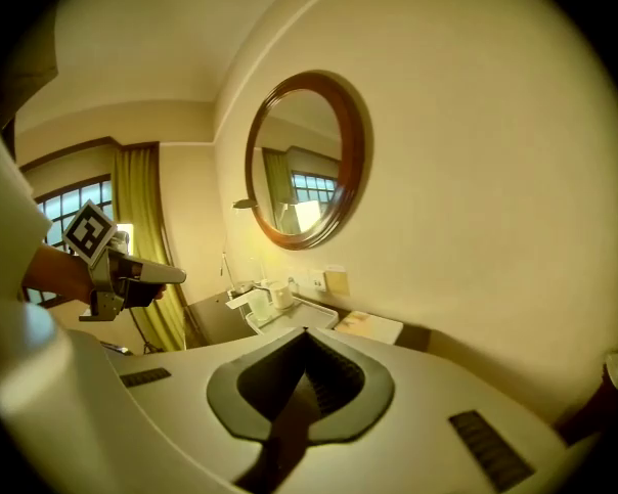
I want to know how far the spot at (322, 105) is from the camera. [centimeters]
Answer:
42.5
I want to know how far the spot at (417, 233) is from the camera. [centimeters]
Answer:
34.1
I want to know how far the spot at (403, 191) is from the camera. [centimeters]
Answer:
34.4
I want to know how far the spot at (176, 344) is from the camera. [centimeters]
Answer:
109.7
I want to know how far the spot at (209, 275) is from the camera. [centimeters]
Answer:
136.4
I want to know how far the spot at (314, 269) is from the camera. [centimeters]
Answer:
65.2
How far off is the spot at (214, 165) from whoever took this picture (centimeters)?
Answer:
139.8
